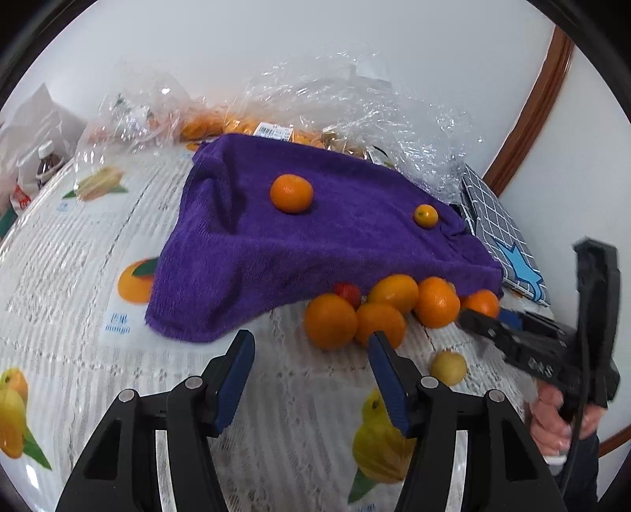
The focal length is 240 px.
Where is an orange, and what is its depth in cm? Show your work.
Pixel: (329, 320)
Edge pixels: (317, 296), (342, 346)
Apparent size = sqrt((342 - 317)^2 + (346 - 296)^2) = 56 px
Physical size: about 3.2 cm
Distance = focal length * physical size / apparent size = 240 * 3.2 / 56 = 13.7 cm
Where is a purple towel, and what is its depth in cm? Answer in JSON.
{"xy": [235, 258], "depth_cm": 12.7}
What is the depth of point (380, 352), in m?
0.095
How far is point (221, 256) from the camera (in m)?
0.124
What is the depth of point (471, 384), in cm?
15.5
